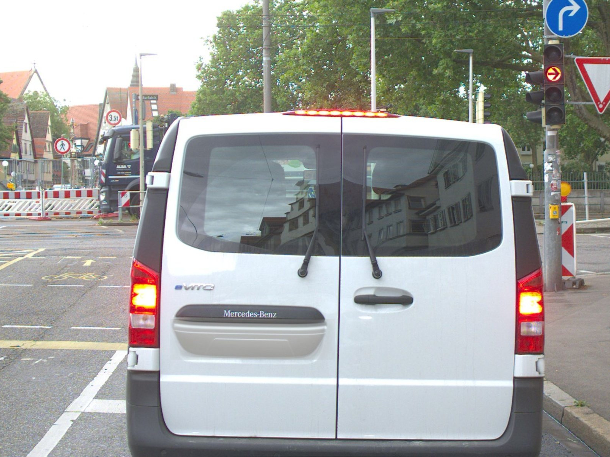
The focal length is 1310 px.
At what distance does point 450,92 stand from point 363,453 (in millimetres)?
47971

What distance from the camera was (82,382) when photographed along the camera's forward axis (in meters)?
10.1

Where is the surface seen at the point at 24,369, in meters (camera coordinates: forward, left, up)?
(10.83, 2.32, -1.16)

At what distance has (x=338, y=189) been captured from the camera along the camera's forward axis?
551 centimetres

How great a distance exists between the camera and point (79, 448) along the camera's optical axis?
7792mm

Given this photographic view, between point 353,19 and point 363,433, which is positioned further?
point 353,19

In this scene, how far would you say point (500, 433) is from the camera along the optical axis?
215 inches

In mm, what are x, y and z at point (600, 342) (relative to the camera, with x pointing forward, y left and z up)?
(12409, -2814, -1076)

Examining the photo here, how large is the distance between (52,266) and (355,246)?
1678 cm

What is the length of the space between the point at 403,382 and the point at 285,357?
503 millimetres

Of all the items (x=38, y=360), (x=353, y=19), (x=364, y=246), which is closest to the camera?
(x=364, y=246)

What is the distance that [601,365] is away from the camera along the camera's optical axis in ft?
35.0

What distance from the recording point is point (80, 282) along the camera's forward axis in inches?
739

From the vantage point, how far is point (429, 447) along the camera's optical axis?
5.48 metres

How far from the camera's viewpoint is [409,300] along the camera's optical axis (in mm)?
5461

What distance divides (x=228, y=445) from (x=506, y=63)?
45.1 meters

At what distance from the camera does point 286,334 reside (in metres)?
5.47

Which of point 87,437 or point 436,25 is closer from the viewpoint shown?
point 87,437

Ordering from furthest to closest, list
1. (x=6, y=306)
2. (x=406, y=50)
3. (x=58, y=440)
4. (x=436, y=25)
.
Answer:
(x=406, y=50) → (x=436, y=25) → (x=6, y=306) → (x=58, y=440)

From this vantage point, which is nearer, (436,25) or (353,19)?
(436,25)

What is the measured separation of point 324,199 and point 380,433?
101 cm

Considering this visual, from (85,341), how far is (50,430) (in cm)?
424

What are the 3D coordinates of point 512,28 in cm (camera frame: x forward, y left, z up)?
(4199, -668, 640)
